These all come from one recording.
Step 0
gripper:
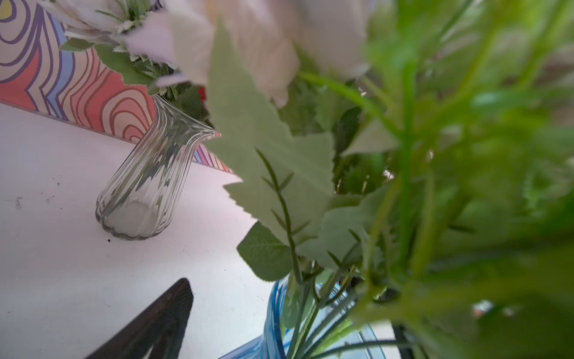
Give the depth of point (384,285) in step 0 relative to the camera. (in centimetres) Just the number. 7.1
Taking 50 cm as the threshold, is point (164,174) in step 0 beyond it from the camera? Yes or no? No
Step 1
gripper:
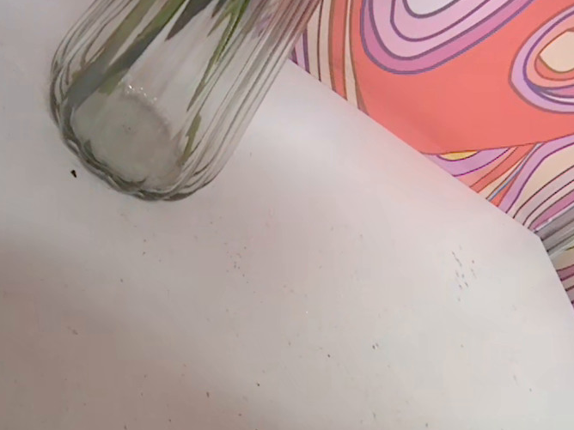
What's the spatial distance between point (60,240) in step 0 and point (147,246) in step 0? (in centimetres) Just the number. 9.5
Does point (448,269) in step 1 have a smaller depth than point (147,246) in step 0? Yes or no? No
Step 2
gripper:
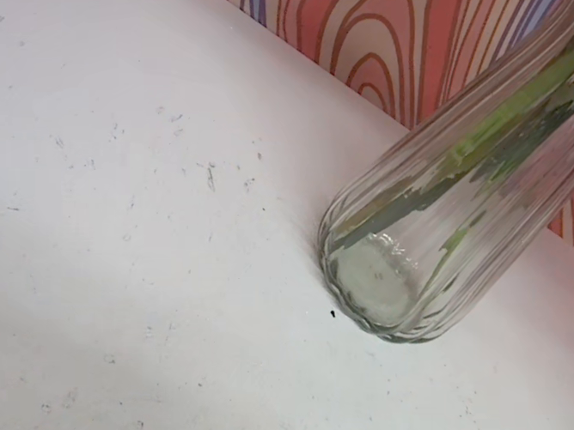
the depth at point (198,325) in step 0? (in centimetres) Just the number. 28.1
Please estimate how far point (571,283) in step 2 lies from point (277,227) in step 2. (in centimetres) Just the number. 35.1
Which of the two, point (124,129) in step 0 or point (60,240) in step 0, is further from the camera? point (124,129) in step 0
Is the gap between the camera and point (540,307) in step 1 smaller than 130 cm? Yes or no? Yes
